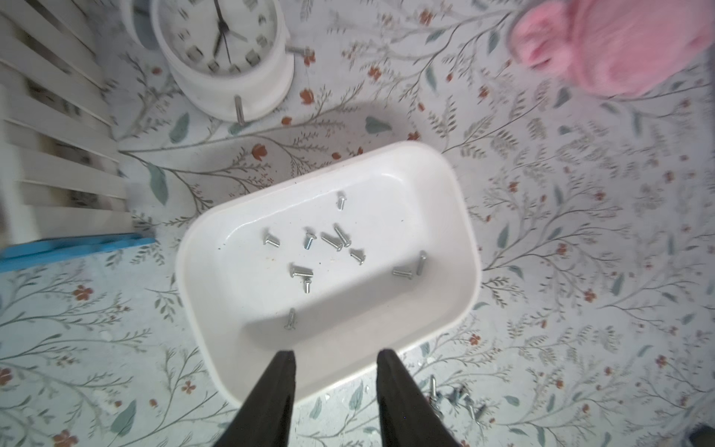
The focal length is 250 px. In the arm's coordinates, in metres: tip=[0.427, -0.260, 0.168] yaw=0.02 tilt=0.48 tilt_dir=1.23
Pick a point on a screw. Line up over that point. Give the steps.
Screw: at (324, 236)
Where the gripper would land: (313, 272)
Error right in the image ≈ 0.012 m
Error up in the image ≈ 0.033 m
Image right, in the arm's axes = (cos(yaw), sin(yaw)) = (cos(0.02), sin(0.02)) = (1.000, 0.020)
Image up, in the arm's axes = (-sin(yaw), cos(yaw)) = (-0.020, 1.000)
Move = error right * image right + error up * image up = 0.012 * (1.000, 0.020) + 0.033 * (-0.020, 1.000) = (0.011, 0.033) m
New position = tip + move = (0.427, -0.260) + (0.011, 0.033) = (0.438, -0.227) m
Distance to move = sqrt(0.011^2 + 0.033^2) = 0.035 m
Lined up to begin with (within 0.02 m)? 0.035 >= 0.02, so no
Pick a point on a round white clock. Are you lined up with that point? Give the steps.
Round white clock: at (222, 41)
Where the gripper would land: (313, 272)
Error right in the image ≈ -0.076 m
Error up in the image ≈ 0.192 m
Image right, in the arm's axes = (cos(yaw), sin(yaw)) = (cos(0.02), sin(0.02)) = (1.000, 0.020)
Image up, in the arm's axes = (-sin(yaw), cos(yaw)) = (-0.020, 1.000)
Move = error right * image right + error up * image up = -0.076 * (1.000, 0.020) + 0.192 * (-0.020, 1.000) = (-0.080, 0.190) m
New position = tip + move = (0.427, -0.260) + (-0.080, 0.190) = (0.347, -0.070) m
Distance to move = sqrt((-0.080)^2 + 0.190^2) = 0.206 m
Lined up (within 0.02 m)? 0.206 >= 0.02, so no
